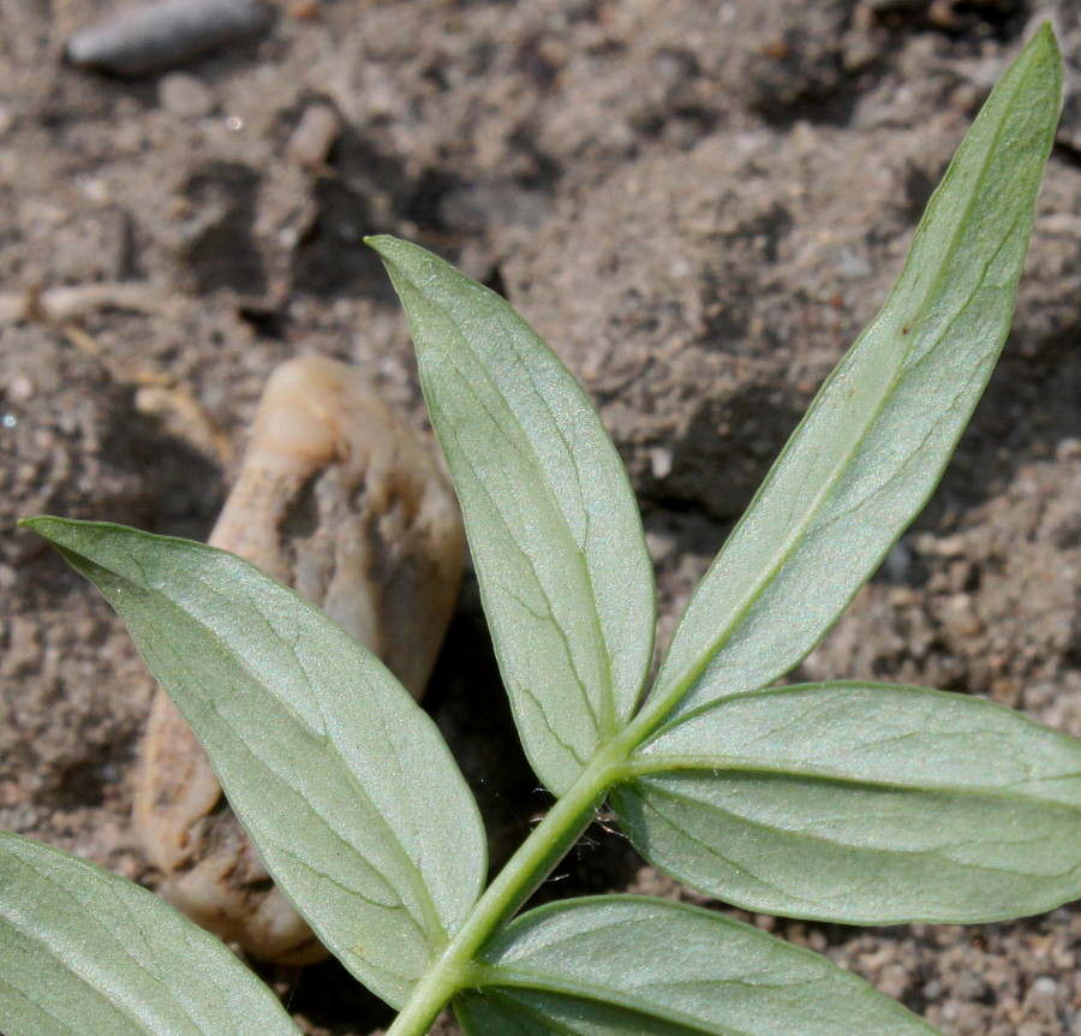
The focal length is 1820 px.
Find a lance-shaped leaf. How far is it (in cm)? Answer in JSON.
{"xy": [878, 410], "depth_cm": 10.1}
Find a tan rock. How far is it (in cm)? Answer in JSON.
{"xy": [336, 558], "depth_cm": 12.7}
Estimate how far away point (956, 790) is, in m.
0.095
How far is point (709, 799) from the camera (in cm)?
9.9
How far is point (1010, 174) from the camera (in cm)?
10.0
